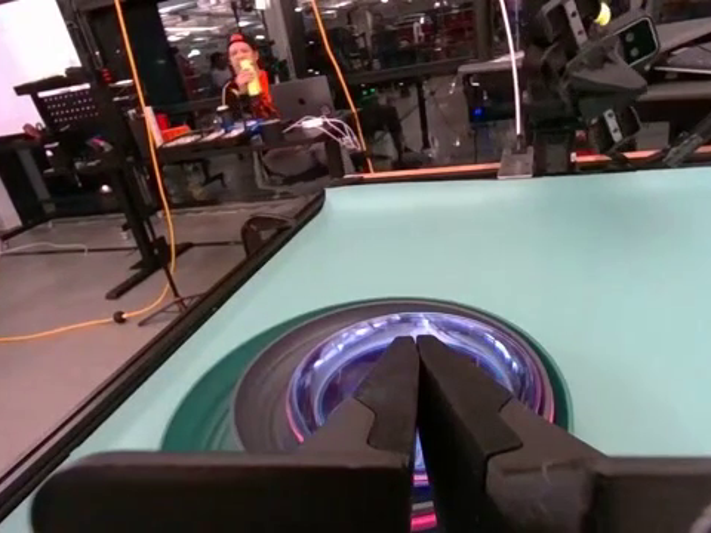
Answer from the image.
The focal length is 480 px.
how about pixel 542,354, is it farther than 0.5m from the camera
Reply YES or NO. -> NO
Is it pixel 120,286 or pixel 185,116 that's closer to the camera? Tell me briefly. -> Going with pixel 120,286.
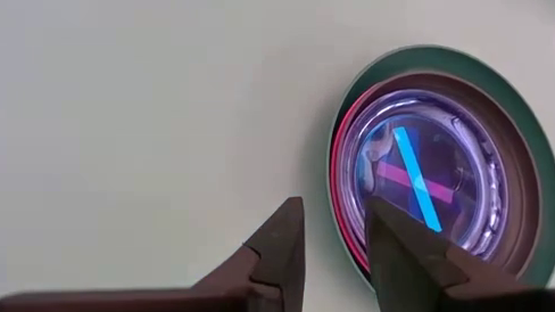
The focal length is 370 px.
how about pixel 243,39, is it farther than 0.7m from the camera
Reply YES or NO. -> NO
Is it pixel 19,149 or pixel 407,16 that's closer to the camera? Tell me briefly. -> Going with pixel 19,149.
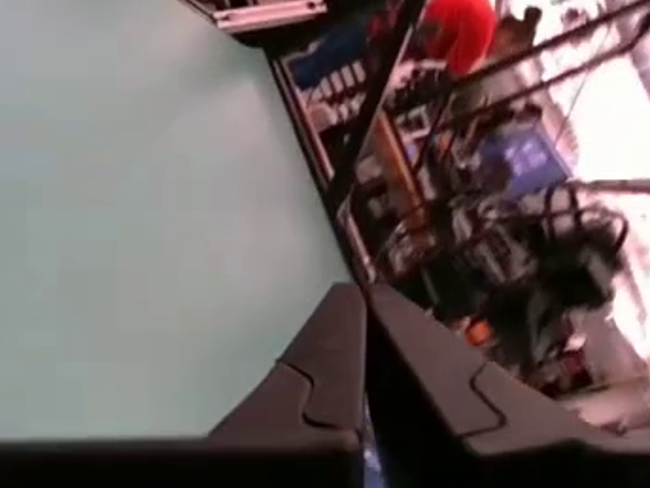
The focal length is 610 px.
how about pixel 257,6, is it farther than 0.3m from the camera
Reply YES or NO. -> YES
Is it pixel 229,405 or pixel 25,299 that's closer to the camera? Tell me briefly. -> Going with pixel 25,299.
